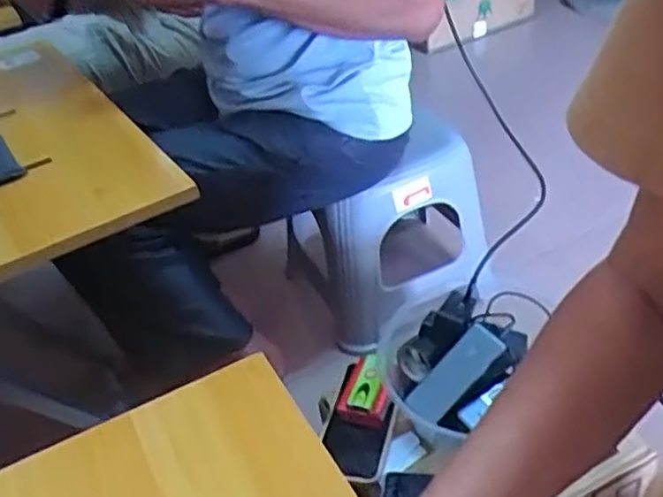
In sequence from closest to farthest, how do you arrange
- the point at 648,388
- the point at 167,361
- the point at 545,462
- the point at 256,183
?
1. the point at 545,462
2. the point at 648,388
3. the point at 256,183
4. the point at 167,361

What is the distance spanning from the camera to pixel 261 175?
871 mm

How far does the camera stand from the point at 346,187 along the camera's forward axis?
0.986 meters

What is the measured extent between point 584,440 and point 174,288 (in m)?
0.672

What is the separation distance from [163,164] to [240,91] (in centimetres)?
15.8

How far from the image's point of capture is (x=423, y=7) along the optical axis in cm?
78.3

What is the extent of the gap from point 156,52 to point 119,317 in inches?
24.81

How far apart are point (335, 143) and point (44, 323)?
0.539 meters

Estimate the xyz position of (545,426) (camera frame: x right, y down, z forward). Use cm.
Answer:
(9.9, 8.2, 32.1)

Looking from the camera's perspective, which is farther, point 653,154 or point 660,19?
point 653,154

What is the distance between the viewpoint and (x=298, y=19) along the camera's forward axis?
0.785 m

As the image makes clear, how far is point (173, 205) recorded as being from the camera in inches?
26.40

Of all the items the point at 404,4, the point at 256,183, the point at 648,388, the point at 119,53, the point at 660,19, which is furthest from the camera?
the point at 119,53

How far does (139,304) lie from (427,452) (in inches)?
16.07

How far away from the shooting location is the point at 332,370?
1122mm

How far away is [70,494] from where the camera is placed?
16.13 inches

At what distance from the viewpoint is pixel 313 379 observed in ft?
3.622

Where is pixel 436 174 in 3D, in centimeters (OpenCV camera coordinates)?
(16.4, -11.6, 108.8)

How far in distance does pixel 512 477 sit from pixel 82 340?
2.975 ft

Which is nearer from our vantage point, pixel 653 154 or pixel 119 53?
pixel 653 154

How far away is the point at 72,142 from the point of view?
804mm

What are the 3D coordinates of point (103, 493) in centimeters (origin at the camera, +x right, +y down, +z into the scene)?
(-13.3, 14.4, 40.6)

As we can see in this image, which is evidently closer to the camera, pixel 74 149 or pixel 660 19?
pixel 660 19
